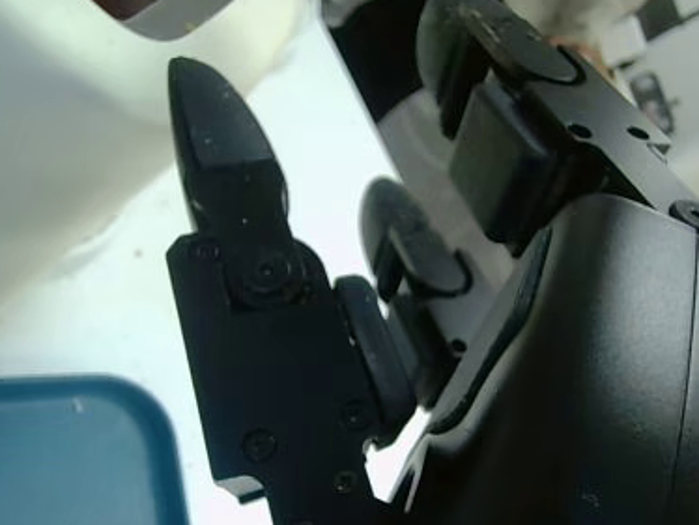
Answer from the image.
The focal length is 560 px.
> Need depth of pixel (75, 234) from the camera.
0.175 m
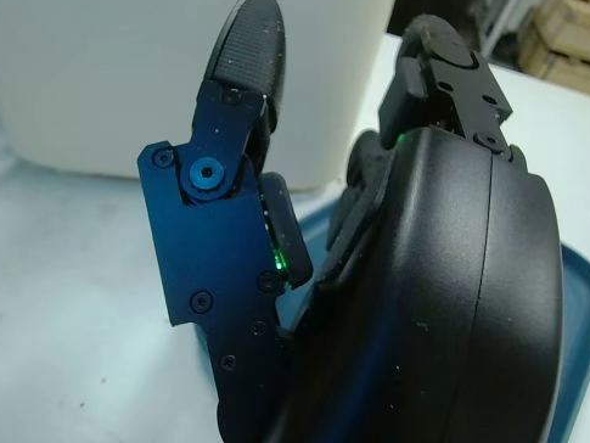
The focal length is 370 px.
> Need depth of pixel (319, 34) from the camera.
0.175 m
